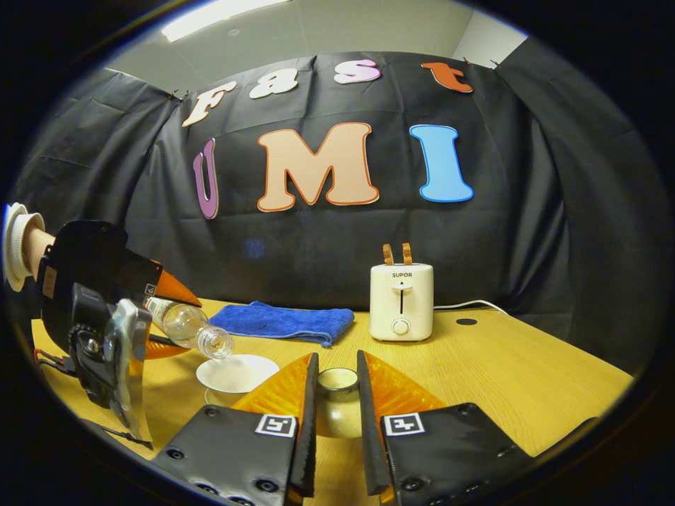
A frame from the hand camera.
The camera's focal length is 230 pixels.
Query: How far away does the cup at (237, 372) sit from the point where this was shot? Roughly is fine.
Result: about 19 cm
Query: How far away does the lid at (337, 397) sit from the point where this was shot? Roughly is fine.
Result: about 10 cm
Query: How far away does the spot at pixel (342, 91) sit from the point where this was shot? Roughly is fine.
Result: about 70 cm
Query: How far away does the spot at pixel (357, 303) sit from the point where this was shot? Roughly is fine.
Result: about 71 cm
